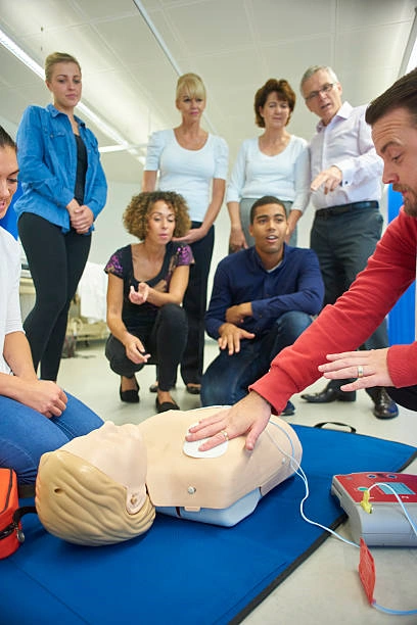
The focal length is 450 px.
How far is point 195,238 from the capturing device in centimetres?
232

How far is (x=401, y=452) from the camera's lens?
1.36m

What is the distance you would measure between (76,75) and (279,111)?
3.35ft

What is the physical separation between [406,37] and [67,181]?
330 cm

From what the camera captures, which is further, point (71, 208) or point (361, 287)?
point (71, 208)

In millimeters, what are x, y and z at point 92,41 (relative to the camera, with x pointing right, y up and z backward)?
(-940, 2198, -3670)

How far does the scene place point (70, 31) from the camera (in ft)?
11.6

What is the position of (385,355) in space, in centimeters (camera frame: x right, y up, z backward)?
(33, -8, -84)

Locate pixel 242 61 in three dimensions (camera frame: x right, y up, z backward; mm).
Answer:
(295, 2163, -3906)

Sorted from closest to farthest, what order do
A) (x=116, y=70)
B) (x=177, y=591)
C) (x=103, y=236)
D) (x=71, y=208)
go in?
(x=177, y=591) < (x=71, y=208) < (x=116, y=70) < (x=103, y=236)

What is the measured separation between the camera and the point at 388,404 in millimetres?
1976

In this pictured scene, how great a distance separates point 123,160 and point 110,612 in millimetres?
6322

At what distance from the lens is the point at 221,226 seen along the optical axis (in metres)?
7.62

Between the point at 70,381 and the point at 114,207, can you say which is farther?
the point at 114,207

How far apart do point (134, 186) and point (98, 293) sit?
10.2 feet

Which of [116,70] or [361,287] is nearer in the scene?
[361,287]

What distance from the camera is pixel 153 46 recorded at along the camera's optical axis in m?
3.73

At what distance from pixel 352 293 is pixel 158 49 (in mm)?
3527

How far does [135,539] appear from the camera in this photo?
0.88m

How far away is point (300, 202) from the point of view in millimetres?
2373

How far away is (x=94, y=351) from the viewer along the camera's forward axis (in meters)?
4.91

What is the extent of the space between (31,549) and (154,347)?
1.30 meters

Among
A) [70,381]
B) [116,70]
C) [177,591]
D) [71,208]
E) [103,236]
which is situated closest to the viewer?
[177,591]
